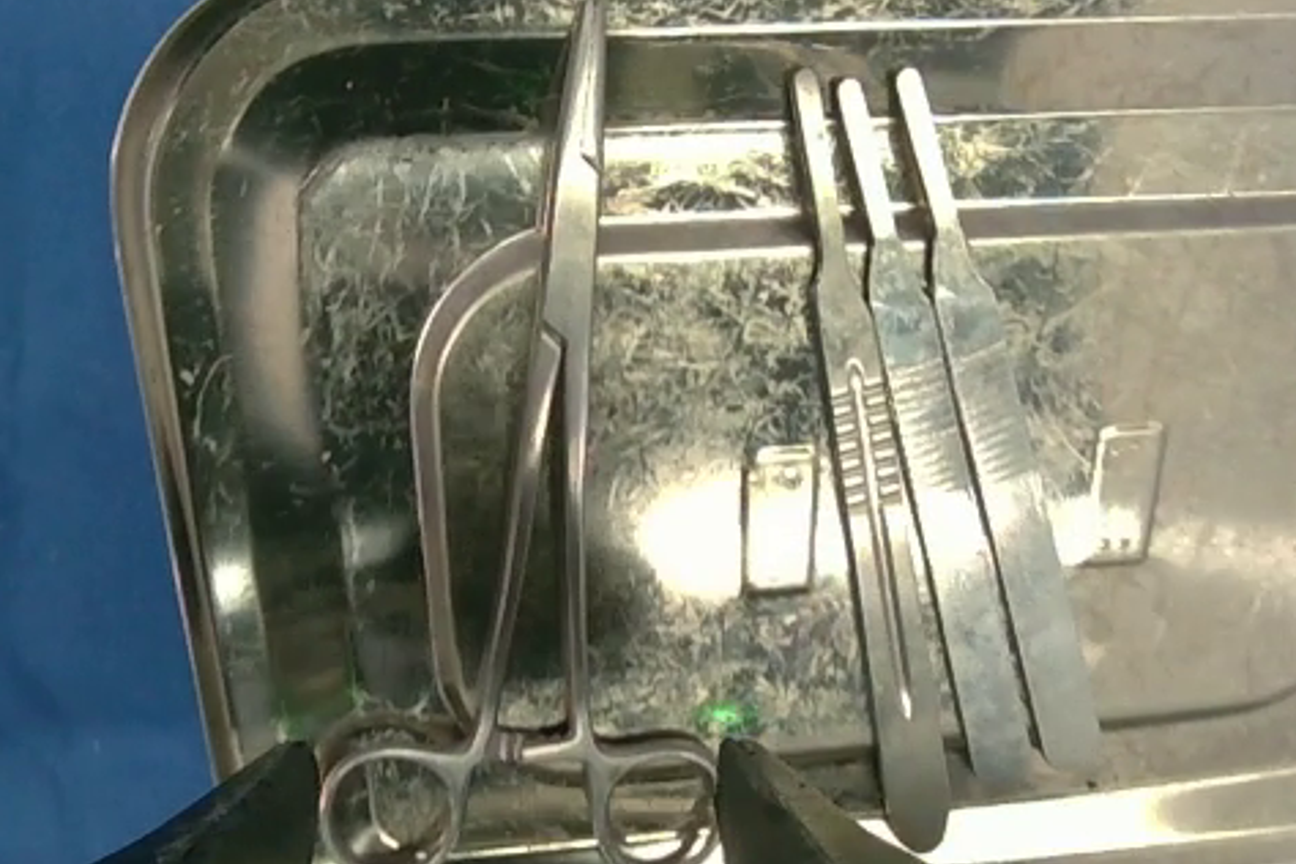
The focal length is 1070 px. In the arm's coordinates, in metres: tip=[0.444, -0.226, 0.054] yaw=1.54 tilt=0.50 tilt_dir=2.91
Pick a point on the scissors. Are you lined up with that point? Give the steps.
Scissors: pixel (455, 753)
Where the gripper would land: (507, 666)
Error right in the picture ≈ -0.009 m
Error up in the picture ≈ -0.015 m
Picture right, in the arm's axes = (cos(yaw), sin(yaw)) = (cos(1.54), sin(1.54)) = (0.031, 1.000)
Picture up, in the arm's axes = (-sin(yaw), cos(yaw)) = (-1.000, 0.031)
Move = error right × picture right + error up × picture up = -0.009 × (0.031, 1.000) + (-0.015) × (-1.000, 0.031) = (0.015, -0.009) m
Target = tip + move = (0.444, -0.226) + (0.015, -0.009) = (0.459, -0.235) m
Length of the move = √(0.015² + (-0.009)²) = 0.017 m
Lined up (within 0.02 m)? 0.017 < 0.02, so yes
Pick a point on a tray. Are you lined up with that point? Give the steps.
Tray: pixel (1190, 124)
Where the gripper would land: (507, 666)
Error right in the picture ≈ 0.103 m
Error up in the picture ≈ 0.084 m
Picture right, in the arm's axes = (cos(yaw), sin(yaw)) = (cos(1.54), sin(1.54)) = (0.031, 1.000)
Picture up, in the arm's axes = (-sin(yaw), cos(yaw)) = (-1.000, 0.031)
Move = error right × picture right + error up × picture up = 0.103 × (0.031, 1.000) + 0.084 × (-1.000, 0.031) = (-0.081, 0.106) m
Target = tip + move = (0.444, -0.226) + (-0.081, 0.106) = (0.363, -0.120) m
Length of the move = √((-0.081)² + 0.106²) = 0.133 m
Lined up (within 0.02 m)? 0.133 ≥ 0.02, so no
